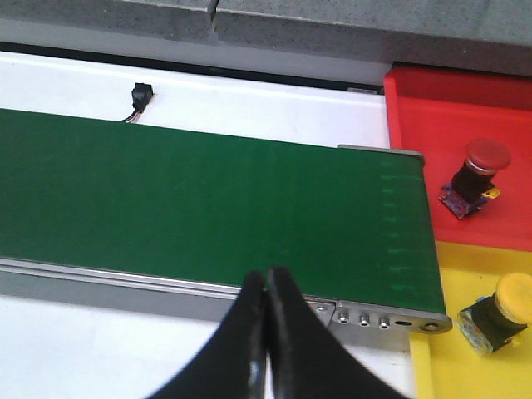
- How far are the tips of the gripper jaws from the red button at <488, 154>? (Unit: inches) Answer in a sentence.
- The red button at <488, 154> sits 12.8 in from the gripper's fingertips.
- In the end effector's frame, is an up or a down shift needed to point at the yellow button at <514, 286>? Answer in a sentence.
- In the gripper's own frame, the vertical direction toward the yellow button at <514, 286> is down.
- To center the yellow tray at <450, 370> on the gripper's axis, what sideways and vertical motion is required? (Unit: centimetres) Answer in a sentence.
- To line the gripper up with the yellow tray at <450, 370> in its own frame, it should move 14.2 cm right and 17.5 cm down.
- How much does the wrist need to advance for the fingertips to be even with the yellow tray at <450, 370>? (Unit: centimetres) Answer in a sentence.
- In the gripper's forward direction, the gap from the tips to the yellow tray at <450, 370> measures 15.7 cm.
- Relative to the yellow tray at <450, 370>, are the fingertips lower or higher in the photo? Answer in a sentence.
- The fingertips are higher in the photo.
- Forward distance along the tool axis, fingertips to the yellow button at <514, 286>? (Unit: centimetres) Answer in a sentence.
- Along the tool axis, the yellow button at <514, 286> sits beyond the tool tip by 15.3 cm.
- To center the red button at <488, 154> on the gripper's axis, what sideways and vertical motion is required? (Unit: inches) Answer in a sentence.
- In the end effector's frame, pointing the fingers straight at the red button at <488, 154> calls for a shift of 7.7 in right and 1.1 in down.
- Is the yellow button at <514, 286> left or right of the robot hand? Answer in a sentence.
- Measured against the claw, the yellow button at <514, 286> lies right.
